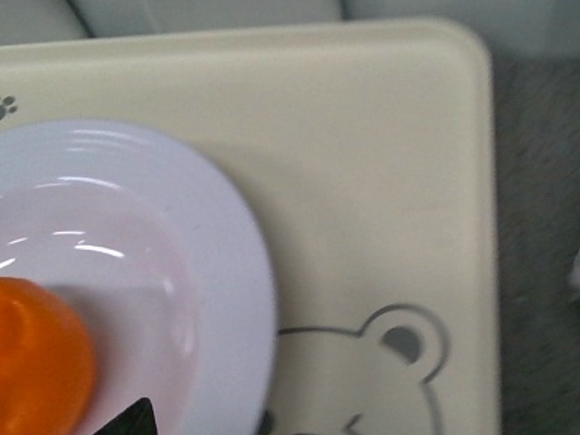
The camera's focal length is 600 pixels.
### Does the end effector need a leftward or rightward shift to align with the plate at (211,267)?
left

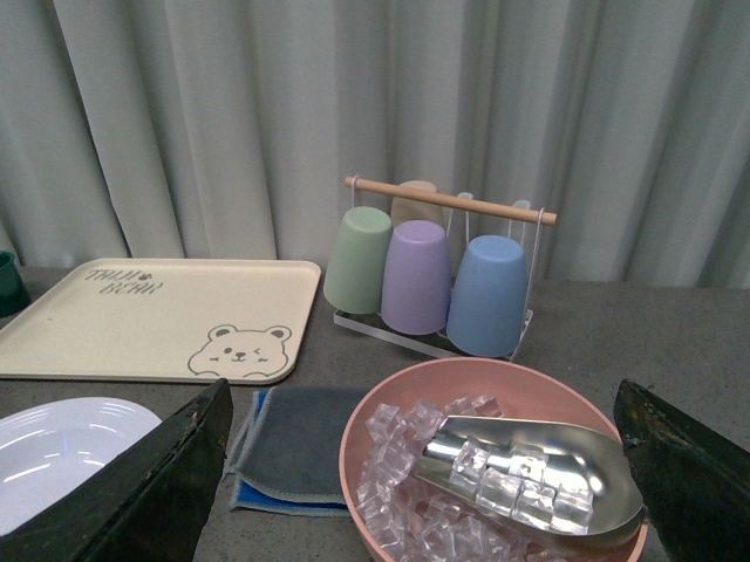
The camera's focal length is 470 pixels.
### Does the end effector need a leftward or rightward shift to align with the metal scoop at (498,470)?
right

